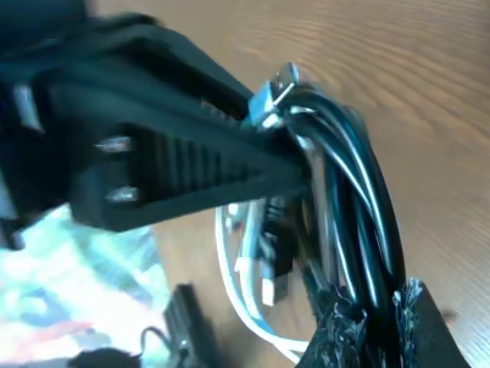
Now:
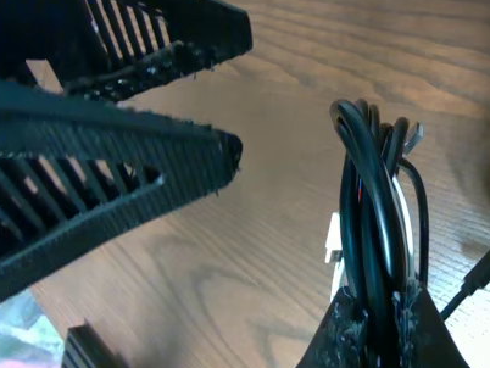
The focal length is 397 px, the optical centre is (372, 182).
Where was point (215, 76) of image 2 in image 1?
[352, 103]
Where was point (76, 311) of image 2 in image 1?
[185, 270]
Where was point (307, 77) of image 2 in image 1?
[437, 125]
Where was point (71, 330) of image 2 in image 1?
[178, 286]
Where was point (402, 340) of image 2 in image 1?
on the gripper
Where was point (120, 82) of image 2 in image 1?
moved
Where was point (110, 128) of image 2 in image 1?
moved
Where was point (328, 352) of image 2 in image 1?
on the gripper
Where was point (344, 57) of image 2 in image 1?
[476, 115]
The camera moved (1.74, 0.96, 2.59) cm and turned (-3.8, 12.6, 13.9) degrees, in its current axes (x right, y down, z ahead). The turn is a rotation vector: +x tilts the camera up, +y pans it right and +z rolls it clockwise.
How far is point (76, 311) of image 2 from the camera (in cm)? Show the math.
In image 1: (185, 270)
Lens distortion: too large to triangulate
Depth by eye ≈ 58.3 cm
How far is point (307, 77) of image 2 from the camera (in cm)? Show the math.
In image 1: (437, 125)
Lens distortion: small
With the camera's turn undone = (437, 125) rotated by (3.8, -12.6, -13.9) degrees = (331, 95)
Shift in x = 331 − 307 = 24 px
Pixels from centre = 331 − 372 = -41 px
Depth = (focal length × move right − pixels from centre × move ahead) ÷ shift = (397 × 1.74 − (-41) × 2.59) ÷ 24 = (690.78 − (-106.19)) ÷ 24 = 796.97 ÷ 24 = 33.2 cm
